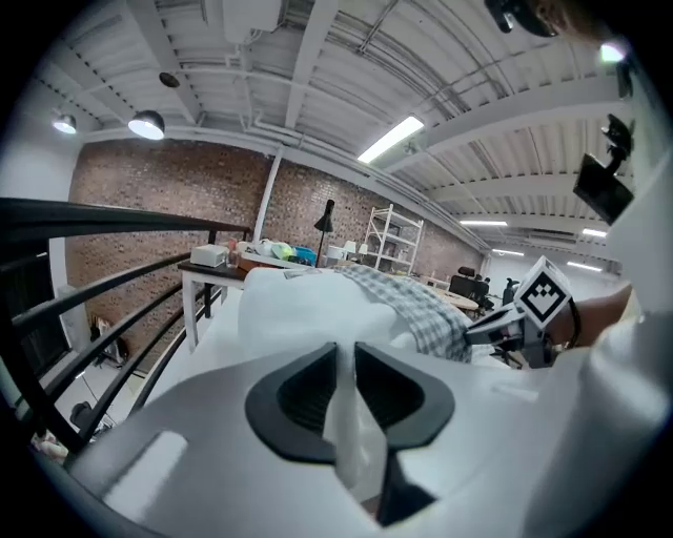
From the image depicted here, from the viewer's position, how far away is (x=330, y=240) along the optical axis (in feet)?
10.513

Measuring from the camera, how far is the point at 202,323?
43.74 inches

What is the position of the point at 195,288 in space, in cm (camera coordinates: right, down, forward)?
(-78.2, 12.5, 67.1)

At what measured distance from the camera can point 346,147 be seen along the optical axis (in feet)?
9.065

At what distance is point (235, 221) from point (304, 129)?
211.1 centimetres

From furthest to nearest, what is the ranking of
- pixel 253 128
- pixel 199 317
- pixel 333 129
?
pixel 333 129 > pixel 253 128 > pixel 199 317

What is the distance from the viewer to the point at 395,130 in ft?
4.536

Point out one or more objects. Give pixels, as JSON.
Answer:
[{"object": "white pillow", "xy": [304, 305]}, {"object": "pillowcase", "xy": [421, 311]}]

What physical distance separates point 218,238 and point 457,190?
490.0 cm

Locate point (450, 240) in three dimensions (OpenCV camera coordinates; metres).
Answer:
(3.603, -0.829, 4.630)

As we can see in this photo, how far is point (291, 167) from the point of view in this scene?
265.7 centimetres

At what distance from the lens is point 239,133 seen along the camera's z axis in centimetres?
201.9

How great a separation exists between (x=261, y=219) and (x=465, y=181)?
13.505 ft

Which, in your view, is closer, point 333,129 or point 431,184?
point 333,129

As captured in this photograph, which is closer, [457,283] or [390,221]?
[457,283]

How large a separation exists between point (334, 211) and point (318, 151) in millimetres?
1182

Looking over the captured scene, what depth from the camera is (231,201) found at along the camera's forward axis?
7.862 feet

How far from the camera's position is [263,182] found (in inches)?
99.87
